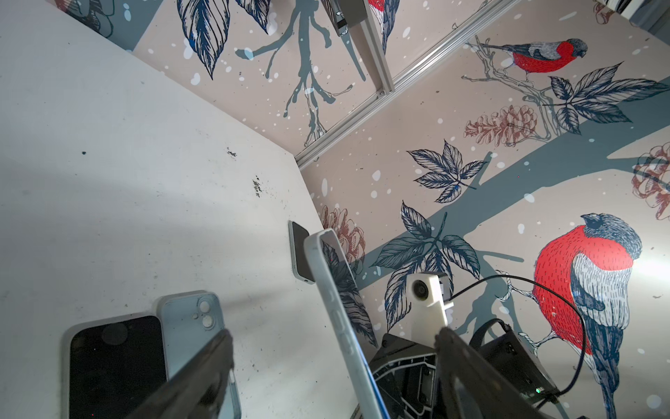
- I want to know how far pixel [439, 155] is from pixel [217, 401]. Answer in cm. A rough figure will do. Digits only.
= 76
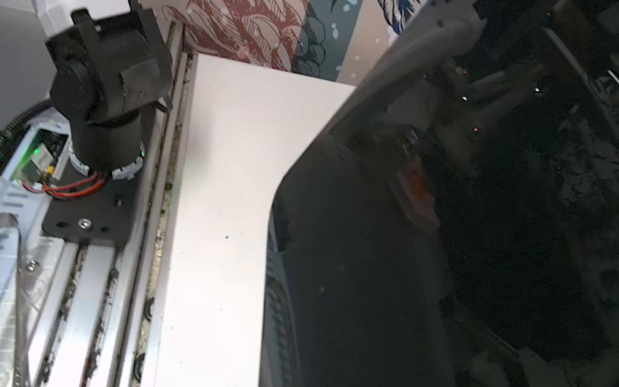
- I want to know how far pixel [70, 367] is from pixel [279, 67]. Answer in cm. A rough figure will do. Digits only.
= 55
